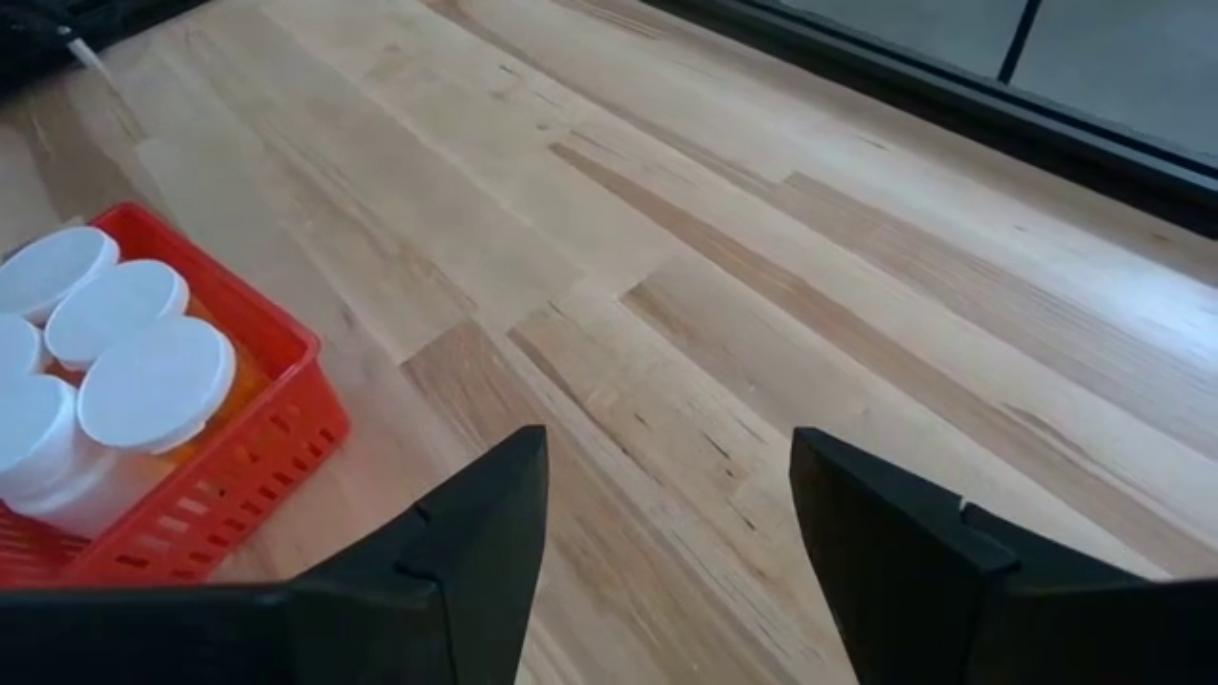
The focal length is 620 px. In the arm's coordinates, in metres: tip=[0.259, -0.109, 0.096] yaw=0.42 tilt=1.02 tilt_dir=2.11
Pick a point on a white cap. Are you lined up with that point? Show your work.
White cap: pixel (137, 293)
Going straight down, the gripper lands at: (719, 610)
Offset right in the image: about -0.190 m
Offset up in the image: about 0.094 m
Image right, in the arm's axes = (cos(yaw), sin(yaw)) = (cos(0.42), sin(0.42)) = (0.913, 0.408)
Image up, in the arm's axes = (-sin(yaw), cos(yaw)) = (-0.408, 0.913)
Move = offset right * image right + offset up * image up = -0.190 * (0.913, 0.408) + 0.094 * (-0.408, 0.913) = (-0.212, 0.008) m
Target = tip + move = (0.259, -0.109) + (-0.212, 0.008) = (0.047, -0.101) m
Distance to move = sqrt((-0.212)^2 + 0.008^2) = 0.212 m
Lined up (within 0.02 m)? 0.212 >= 0.02, so no
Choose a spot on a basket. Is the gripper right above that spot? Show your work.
Basket: pixel (179, 531)
Going straight down, the gripper lands at: (719, 610)
Offset right in the image: about -0.166 m
Offset up in the image: about 0.018 m
Image right, in the arm's axes = (cos(yaw), sin(yaw)) = (cos(0.42), sin(0.42)) = (0.913, 0.408)
Image up, in the arm's axes = (-sin(yaw), cos(yaw)) = (-0.408, 0.913)
Move = offset right * image right + offset up * image up = -0.166 * (0.913, 0.408) + 0.018 * (-0.408, 0.913) = (-0.159, -0.051) m
Target = tip + move = (0.259, -0.109) + (-0.159, -0.051) = (0.100, -0.160) m
Distance to move = sqrt((-0.159)^2 + (-0.051)^2) = 0.167 m
Lined up (within 0.02 m)? 0.167 >= 0.02, so no
